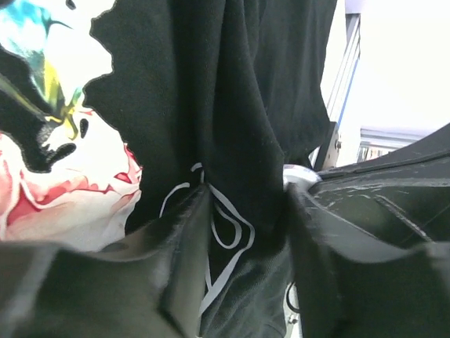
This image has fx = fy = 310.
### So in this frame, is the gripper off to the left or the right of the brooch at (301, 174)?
Left

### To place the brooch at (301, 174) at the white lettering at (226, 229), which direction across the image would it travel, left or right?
Left

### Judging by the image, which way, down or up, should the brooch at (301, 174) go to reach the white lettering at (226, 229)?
Down

